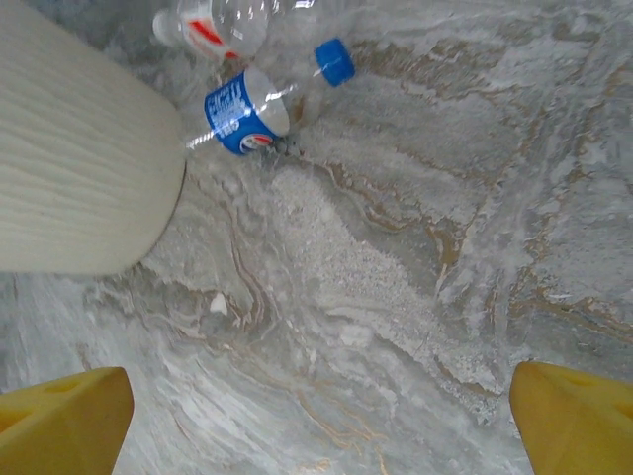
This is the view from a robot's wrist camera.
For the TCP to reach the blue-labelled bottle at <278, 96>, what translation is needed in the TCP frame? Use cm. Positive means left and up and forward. (3.0, 4.4, 24.6)
